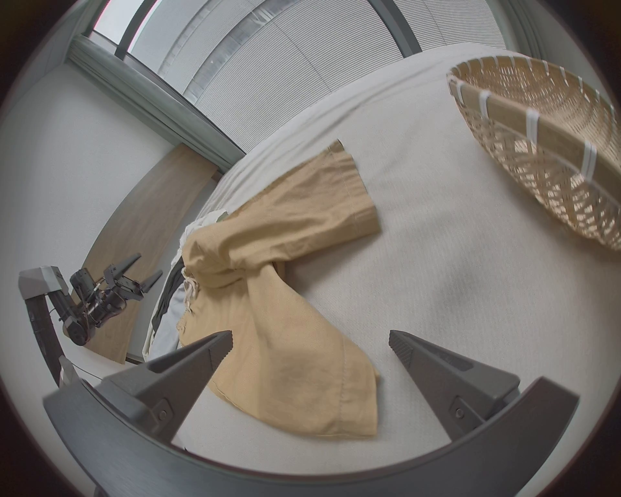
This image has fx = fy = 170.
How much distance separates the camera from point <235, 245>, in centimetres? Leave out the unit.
19
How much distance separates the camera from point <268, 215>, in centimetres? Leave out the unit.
18
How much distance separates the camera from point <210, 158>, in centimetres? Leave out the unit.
114
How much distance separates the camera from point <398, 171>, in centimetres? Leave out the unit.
16
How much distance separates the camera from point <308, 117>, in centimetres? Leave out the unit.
59
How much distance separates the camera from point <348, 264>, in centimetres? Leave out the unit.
15
